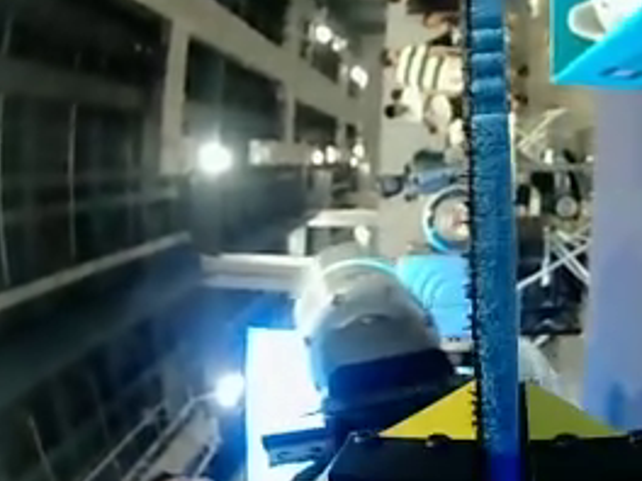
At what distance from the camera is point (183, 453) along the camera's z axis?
7.037m

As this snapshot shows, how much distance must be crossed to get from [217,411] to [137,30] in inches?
212.77

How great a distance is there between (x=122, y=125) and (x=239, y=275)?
2579mm

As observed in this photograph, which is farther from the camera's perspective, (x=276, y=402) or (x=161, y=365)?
(x=161, y=365)

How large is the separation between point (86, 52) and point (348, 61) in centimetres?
411.6

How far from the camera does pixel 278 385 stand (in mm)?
2044

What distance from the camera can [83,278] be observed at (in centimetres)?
581.9

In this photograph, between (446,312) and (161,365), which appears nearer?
(446,312)

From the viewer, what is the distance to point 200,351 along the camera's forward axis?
294.80 inches

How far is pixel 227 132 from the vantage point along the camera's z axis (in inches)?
301.57

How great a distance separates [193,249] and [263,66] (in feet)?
9.794

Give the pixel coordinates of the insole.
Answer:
[490,83]

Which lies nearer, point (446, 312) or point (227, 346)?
point (446, 312)

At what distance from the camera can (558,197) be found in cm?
320.8

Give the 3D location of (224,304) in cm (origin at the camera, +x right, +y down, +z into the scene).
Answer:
(-148.0, 95.2, 760.1)

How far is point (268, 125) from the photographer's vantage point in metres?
7.913

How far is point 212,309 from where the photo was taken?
762.5cm

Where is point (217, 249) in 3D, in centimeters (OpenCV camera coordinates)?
(-157.7, 14.3, 763.6)
